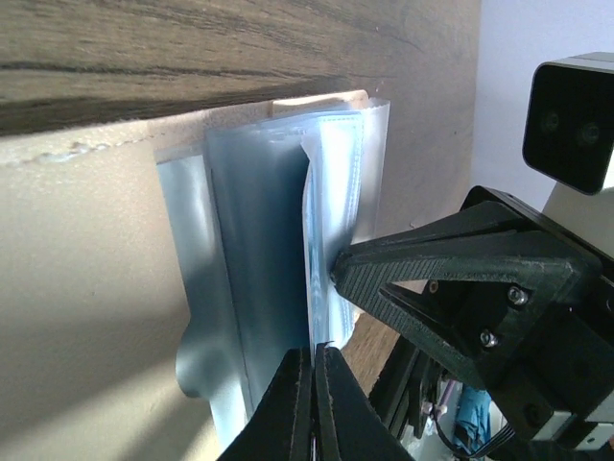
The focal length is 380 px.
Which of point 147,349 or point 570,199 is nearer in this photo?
point 147,349

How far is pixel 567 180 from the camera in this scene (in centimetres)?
14.4

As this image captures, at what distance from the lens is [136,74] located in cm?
7.2

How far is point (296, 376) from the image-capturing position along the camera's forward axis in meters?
0.07

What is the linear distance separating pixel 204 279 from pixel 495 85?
594 millimetres

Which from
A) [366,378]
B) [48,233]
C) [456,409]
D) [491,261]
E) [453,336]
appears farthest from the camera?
[456,409]

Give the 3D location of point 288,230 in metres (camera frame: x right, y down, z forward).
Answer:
(-0.006, -0.001, 0.106)

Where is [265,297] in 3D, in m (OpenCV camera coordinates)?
(-0.013, 0.018, 0.106)

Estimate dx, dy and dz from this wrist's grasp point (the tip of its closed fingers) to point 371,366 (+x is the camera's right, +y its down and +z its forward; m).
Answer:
(0.036, 0.045, 0.130)

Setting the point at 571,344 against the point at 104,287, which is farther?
the point at 571,344

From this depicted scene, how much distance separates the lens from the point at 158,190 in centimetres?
7.2

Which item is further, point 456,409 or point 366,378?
point 456,409

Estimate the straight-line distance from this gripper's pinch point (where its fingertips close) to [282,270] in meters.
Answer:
0.03

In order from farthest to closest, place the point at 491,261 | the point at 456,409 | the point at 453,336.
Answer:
the point at 456,409 > the point at 453,336 > the point at 491,261

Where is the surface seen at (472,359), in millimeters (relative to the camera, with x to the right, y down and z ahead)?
(62, 48, 144)

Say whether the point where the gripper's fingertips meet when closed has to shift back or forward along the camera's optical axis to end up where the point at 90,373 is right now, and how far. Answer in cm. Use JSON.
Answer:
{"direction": "back", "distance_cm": 3.0}

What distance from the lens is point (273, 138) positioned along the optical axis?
0.09m

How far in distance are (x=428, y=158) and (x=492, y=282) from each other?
179mm

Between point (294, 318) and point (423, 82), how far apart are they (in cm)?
21.8

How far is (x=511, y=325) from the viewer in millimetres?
137

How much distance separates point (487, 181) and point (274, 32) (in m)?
0.57

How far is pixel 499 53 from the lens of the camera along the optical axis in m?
0.53

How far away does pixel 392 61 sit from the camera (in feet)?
0.67

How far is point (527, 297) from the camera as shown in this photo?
132 mm

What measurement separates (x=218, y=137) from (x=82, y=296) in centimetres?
4.3

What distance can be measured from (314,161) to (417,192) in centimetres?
19.2

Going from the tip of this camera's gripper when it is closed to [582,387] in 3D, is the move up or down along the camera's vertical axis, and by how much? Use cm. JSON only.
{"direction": "down", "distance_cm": 1.9}
